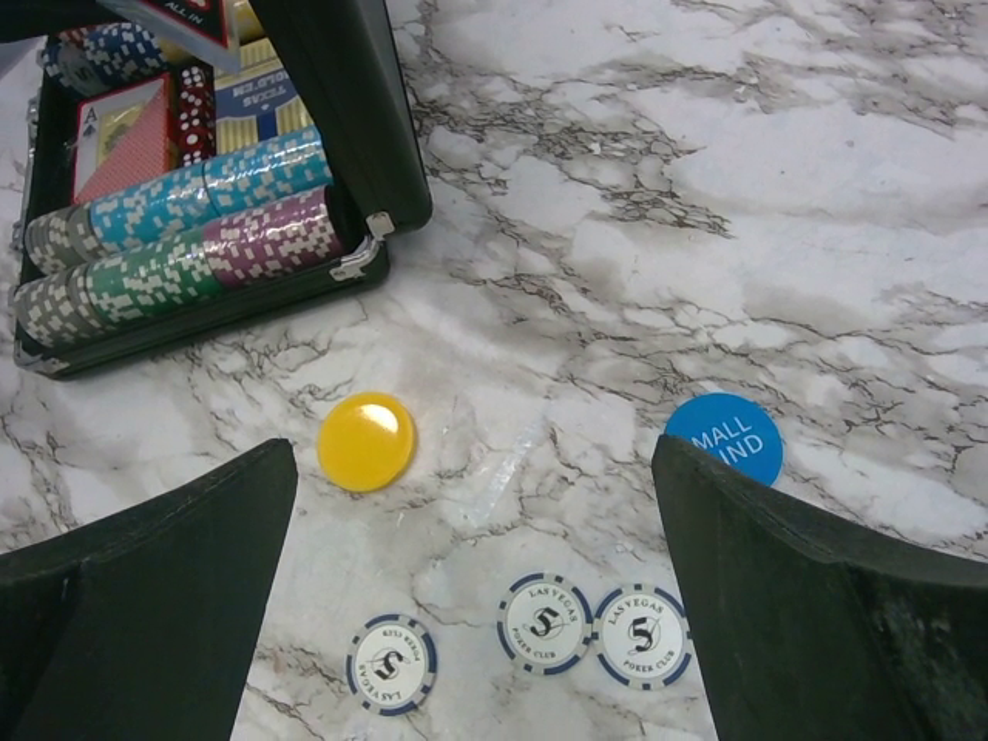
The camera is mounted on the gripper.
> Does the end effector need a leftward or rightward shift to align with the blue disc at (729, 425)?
right
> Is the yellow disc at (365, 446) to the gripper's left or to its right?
left
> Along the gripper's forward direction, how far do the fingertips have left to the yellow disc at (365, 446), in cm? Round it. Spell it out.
eight centimetres
